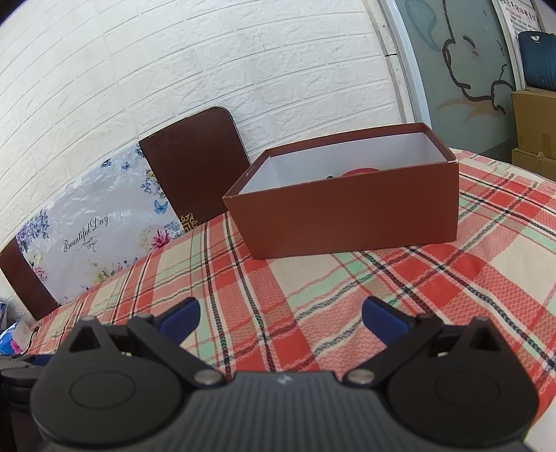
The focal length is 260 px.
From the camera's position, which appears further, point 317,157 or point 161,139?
point 161,139

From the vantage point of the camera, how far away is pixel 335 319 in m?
0.233

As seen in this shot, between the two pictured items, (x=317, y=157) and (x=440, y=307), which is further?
(x=317, y=157)

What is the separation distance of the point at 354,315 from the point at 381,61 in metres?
0.695

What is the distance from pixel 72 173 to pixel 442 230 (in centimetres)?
71.9

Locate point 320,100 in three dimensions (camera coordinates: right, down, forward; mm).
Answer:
(89, -341, 570)

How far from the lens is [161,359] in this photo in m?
0.062

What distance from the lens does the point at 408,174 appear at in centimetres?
23.0

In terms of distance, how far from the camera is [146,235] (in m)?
0.541

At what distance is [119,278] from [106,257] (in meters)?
0.089

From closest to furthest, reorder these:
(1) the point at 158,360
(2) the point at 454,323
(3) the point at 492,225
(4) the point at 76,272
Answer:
(1) the point at 158,360 < (2) the point at 454,323 < (3) the point at 492,225 < (4) the point at 76,272

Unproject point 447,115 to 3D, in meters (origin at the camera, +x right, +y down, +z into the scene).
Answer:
(0.545, -0.415, 0.669)

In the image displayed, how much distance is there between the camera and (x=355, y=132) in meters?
0.384

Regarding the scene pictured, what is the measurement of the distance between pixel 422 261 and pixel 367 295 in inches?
2.96

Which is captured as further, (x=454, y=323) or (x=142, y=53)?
(x=142, y=53)

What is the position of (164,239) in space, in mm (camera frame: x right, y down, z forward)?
(-280, 2, 559)

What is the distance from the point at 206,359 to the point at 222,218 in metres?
0.337

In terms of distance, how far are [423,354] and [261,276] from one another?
0.278 m

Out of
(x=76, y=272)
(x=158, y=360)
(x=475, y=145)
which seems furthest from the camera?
(x=475, y=145)

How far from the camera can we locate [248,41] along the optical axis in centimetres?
46.2

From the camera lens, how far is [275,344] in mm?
234

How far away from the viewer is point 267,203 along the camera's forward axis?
29.7 centimetres

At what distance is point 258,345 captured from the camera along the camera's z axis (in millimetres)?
239
